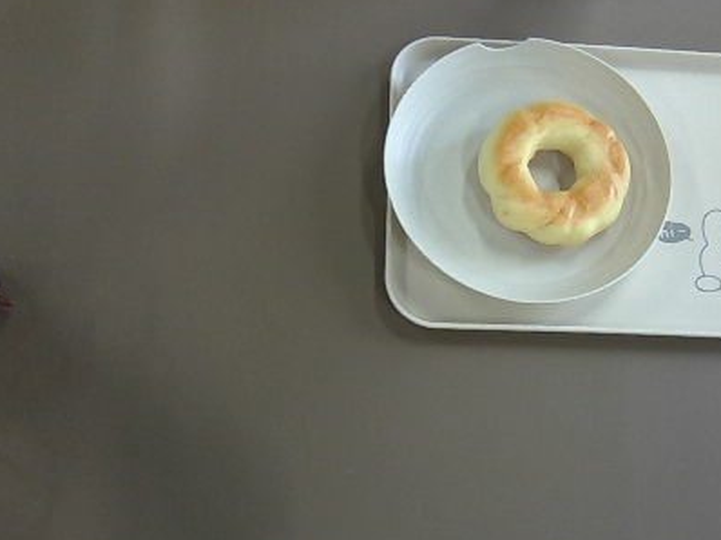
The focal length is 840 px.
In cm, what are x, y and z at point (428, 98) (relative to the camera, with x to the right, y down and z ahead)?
(4.8, -12.0, 60.2)

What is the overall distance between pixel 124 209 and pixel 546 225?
0.285m

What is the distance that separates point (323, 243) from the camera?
0.581m

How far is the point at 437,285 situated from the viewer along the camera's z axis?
57.0 centimetres

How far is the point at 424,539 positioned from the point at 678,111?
0.364m

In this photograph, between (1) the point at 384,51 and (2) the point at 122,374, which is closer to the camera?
(2) the point at 122,374

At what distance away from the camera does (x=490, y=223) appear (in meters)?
0.584

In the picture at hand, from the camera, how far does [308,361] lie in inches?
21.74

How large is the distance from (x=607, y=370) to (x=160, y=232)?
0.316 meters

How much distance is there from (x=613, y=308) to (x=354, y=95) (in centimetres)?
23.9

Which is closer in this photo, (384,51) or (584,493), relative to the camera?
(584,493)

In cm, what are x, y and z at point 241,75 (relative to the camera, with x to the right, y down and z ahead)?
(-8.5, -13.9, 62.3)

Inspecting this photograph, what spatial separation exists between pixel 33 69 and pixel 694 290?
489 mm

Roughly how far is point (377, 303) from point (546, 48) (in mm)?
225

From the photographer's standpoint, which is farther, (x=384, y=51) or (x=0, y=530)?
(x=384, y=51)

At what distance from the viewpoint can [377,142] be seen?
60.9 centimetres

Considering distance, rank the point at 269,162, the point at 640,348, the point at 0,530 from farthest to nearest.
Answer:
the point at 269,162, the point at 640,348, the point at 0,530

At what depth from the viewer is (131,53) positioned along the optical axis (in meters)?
0.626

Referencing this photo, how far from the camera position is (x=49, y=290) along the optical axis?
1.848ft

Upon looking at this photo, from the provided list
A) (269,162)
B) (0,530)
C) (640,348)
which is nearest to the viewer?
(0,530)

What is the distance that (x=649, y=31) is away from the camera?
0.651 metres

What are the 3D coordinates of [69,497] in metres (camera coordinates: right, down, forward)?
(-0.179, 0.140, 0.518)

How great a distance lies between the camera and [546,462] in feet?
1.751
